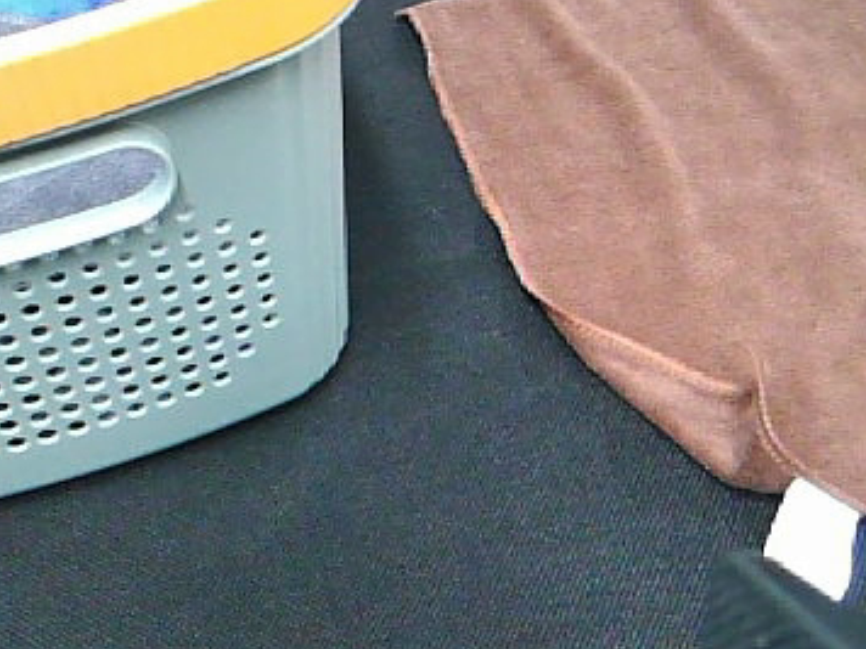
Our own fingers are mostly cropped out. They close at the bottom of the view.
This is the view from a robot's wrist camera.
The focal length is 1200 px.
Which sits nearest the claw tips: the grey perforated basket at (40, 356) or the small white tag at (813, 533)? -> the grey perforated basket
